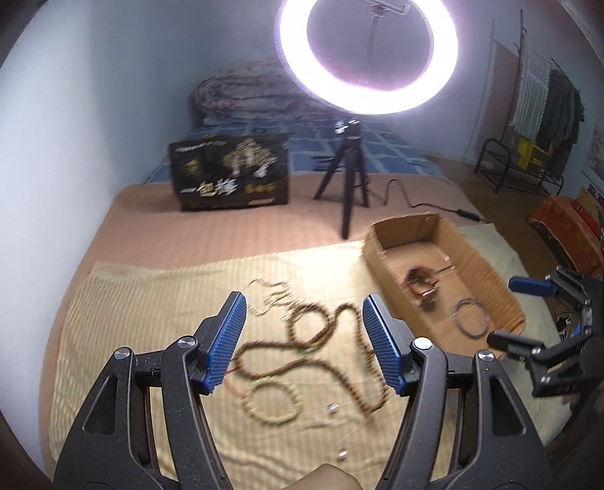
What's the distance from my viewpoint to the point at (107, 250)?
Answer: 33.8 centimetres
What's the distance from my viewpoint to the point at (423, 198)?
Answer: 52.8 centimetres
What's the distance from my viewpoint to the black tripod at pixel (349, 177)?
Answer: 37.9 centimetres
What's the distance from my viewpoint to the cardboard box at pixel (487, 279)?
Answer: 28.1 centimetres
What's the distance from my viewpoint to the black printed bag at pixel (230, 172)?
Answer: 41.2 centimetres
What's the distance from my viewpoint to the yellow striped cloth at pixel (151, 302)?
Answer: 28.0 centimetres
